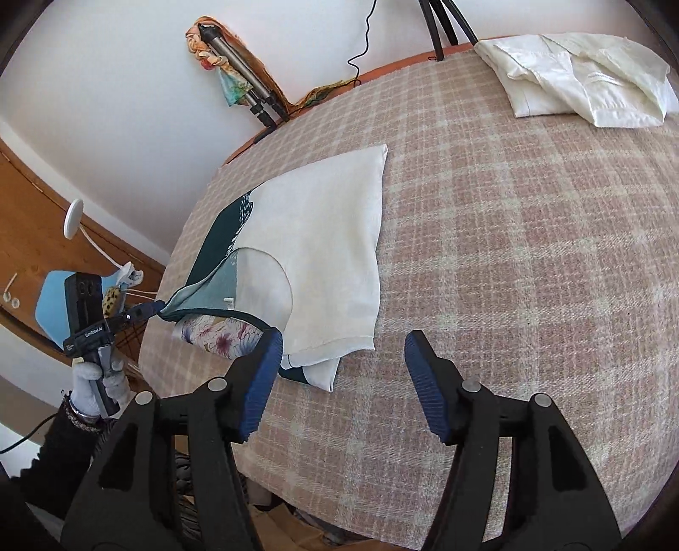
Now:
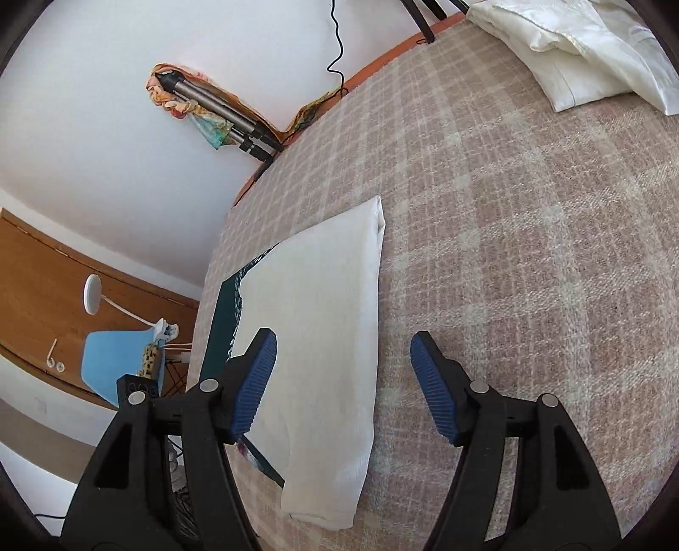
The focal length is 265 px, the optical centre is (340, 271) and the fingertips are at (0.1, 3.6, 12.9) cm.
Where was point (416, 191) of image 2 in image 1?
[411, 150]
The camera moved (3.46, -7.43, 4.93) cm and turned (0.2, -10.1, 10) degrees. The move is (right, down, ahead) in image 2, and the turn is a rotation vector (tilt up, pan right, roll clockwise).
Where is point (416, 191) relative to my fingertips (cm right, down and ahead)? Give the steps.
Same point in image 1: (411, 150)
Lens distortion: too large to triangulate
Depth by eye ≈ 15.9 cm
Right of the camera ≈ 4.9 cm
Down from the camera ≈ -5.1 cm
From the fingertips = (right, down, depth) - fingertips = (4.9, -5.1, 15.9) - (0.1, 3.6, 12.9) = (4.8, -8.7, 3.0) cm
If I closed now, would that point be between the fingertips? no
